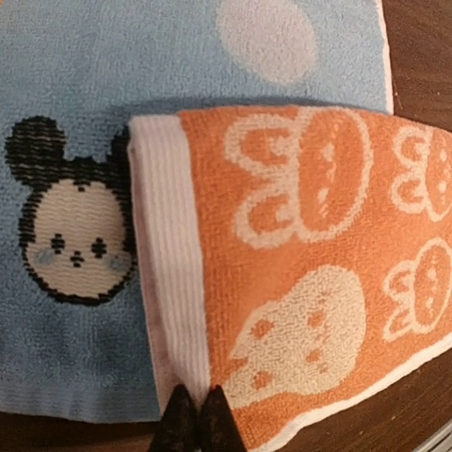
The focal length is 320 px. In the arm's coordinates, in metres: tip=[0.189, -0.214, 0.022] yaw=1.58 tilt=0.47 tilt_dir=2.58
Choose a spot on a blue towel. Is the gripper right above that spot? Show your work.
Blue towel: at (15, 314)
Where the gripper would land: (188, 382)
Error right in the picture ≈ -0.058 m
Error up in the picture ≈ 0.029 m
Picture right, in the arm's axes = (cos(yaw), sin(yaw)) = (cos(1.58), sin(1.58)) = (-0.009, 1.000)
Picture up, in the arm's axes = (-sin(yaw), cos(yaw)) = (-1.000, -0.009)
Move = error right · picture right + error up · picture up = -0.058 · (-0.009, 1.000) + 0.029 · (-1.000, -0.009) = (-0.028, -0.058) m
Target = tip + move = (0.189, -0.214) + (-0.028, -0.058) = (0.161, -0.272) m
Length of the move = √((-0.028)² + (-0.058)²) = 0.064 m
Lined up (within 0.02 m)? 0.064 ≥ 0.02, so no
